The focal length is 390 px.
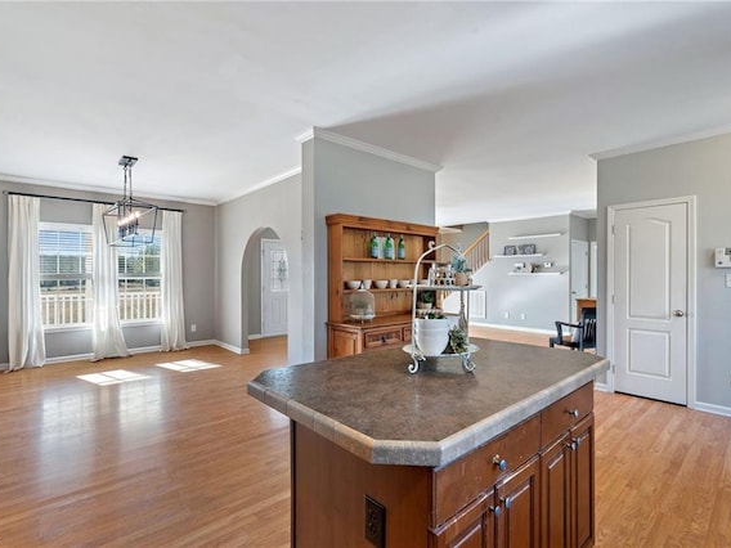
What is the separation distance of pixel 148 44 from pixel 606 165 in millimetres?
4549

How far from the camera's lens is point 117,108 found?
3.10 meters

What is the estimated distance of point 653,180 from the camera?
13.6 feet

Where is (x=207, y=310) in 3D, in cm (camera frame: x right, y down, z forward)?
(-297, 69, 718)

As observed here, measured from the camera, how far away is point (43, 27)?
82.3 inches

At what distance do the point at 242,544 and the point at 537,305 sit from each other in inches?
329

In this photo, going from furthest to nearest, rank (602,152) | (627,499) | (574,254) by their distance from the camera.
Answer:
(574,254), (602,152), (627,499)

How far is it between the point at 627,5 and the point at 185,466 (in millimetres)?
3849

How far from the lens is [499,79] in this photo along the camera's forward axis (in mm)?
2757

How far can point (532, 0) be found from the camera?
77.3 inches

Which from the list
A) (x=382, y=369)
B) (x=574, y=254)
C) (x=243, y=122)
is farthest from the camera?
(x=574, y=254)

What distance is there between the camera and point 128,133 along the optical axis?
12.0ft

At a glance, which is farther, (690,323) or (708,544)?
(690,323)

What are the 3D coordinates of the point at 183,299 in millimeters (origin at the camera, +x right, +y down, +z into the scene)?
(-3255, 448, 6798)

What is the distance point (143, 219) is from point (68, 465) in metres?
4.66

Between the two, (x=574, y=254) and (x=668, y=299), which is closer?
(x=668, y=299)

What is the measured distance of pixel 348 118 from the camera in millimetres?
3432

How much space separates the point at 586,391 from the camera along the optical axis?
1.84 m

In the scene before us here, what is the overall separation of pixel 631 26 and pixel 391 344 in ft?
9.38

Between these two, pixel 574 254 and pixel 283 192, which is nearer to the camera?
pixel 283 192

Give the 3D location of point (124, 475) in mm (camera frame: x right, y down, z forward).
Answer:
(-1639, 1366, 2572)

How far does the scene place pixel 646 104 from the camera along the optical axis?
3.22m

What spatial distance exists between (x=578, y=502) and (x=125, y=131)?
4420mm
